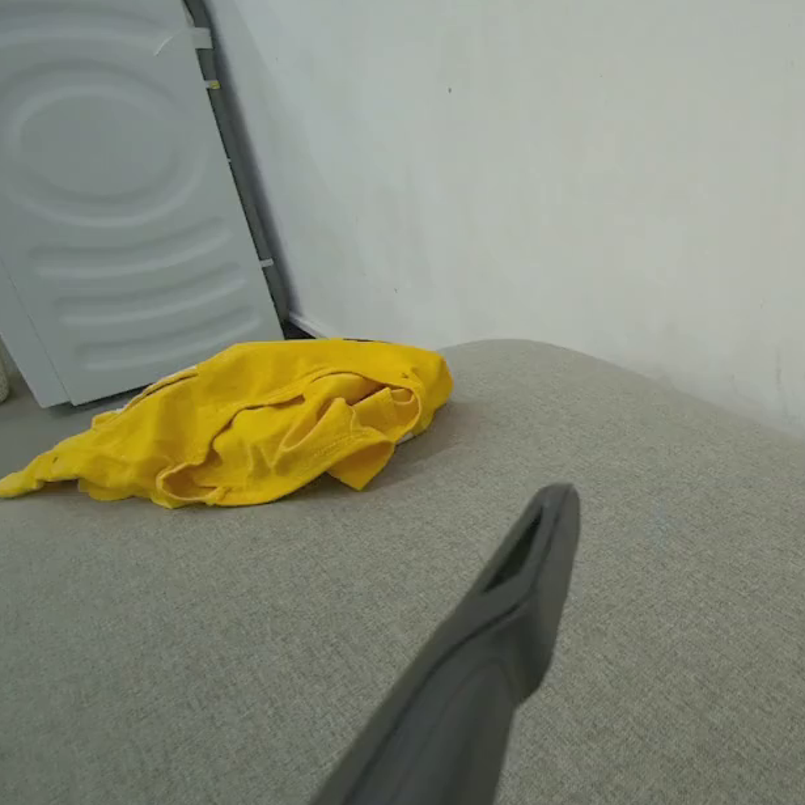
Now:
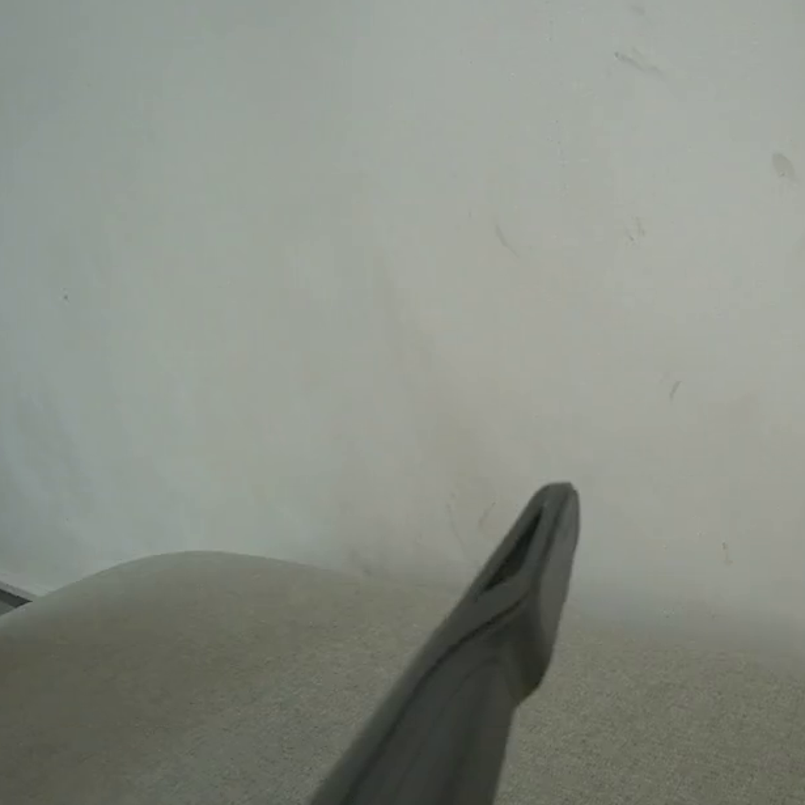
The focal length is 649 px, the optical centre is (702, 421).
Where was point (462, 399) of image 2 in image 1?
out of view
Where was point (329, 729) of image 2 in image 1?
[739, 513]
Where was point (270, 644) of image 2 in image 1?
[654, 430]
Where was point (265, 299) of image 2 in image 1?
[648, 115]
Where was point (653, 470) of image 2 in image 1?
out of view
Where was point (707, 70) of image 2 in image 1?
out of view
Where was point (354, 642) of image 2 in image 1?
[728, 446]
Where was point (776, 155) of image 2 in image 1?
out of view
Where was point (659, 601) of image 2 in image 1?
out of view
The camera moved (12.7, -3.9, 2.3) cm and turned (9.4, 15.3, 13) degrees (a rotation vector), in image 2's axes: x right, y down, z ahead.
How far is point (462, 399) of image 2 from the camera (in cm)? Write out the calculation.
Match in image 1: out of view, so can't triangulate
Depth ≈ 50.5 cm
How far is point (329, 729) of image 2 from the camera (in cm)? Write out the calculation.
Match in image 1: (739, 513)
Lens distortion: small
With the camera's turn undone = (739, 513) rotated by (-9.4, -15.3, -13) degrees = (597, 636)
Shift in x = 597 - 329 = 268 px
Pixels from centre = 597 - 702 = -105 px
Depth = (focal length * move right - pixels from centre * move ahead) / shift = (649 * 12.7 - (-105) * 2.3) / 268 = (8242.3 - (-241.5)) / 268 = 8483.8 / 268 = 31.7 cm
